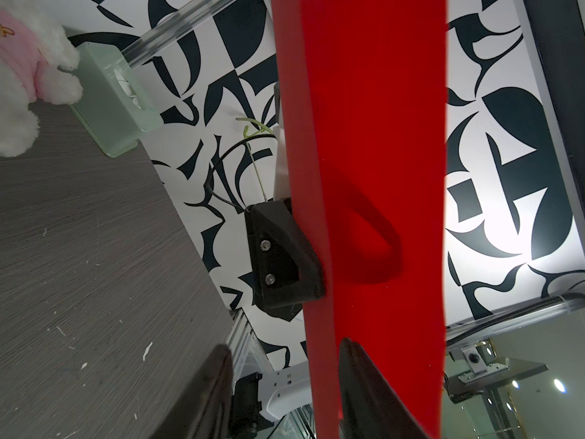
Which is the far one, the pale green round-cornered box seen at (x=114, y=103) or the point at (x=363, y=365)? The pale green round-cornered box seen at (x=114, y=103)
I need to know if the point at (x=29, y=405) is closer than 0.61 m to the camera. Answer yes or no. Yes
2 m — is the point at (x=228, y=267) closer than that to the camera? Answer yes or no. Yes
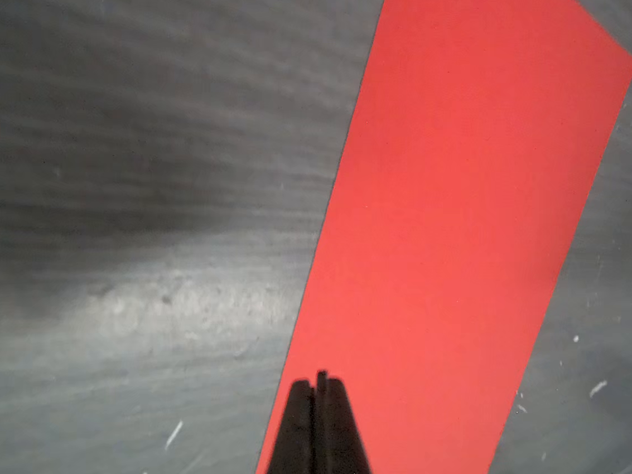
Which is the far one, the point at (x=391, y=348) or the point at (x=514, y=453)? The point at (x=514, y=453)
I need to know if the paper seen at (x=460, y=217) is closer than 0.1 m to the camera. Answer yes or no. No
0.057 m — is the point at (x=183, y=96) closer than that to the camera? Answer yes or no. No
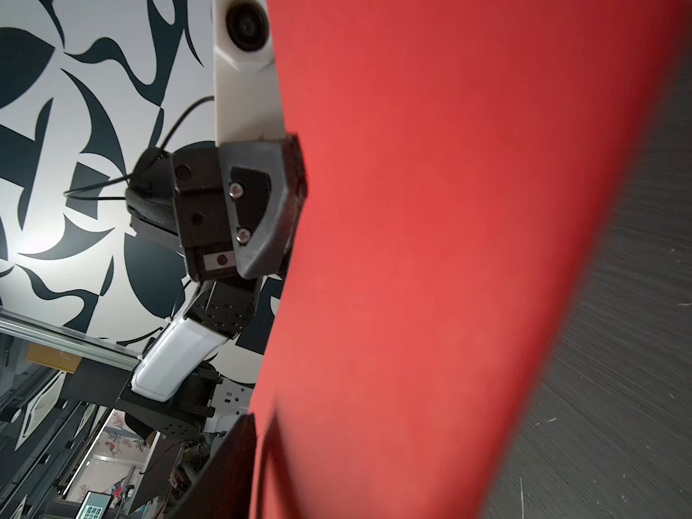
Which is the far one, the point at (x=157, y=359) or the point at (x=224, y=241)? The point at (x=157, y=359)
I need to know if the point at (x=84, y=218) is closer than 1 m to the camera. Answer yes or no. Yes
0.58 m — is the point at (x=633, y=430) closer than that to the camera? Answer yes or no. Yes
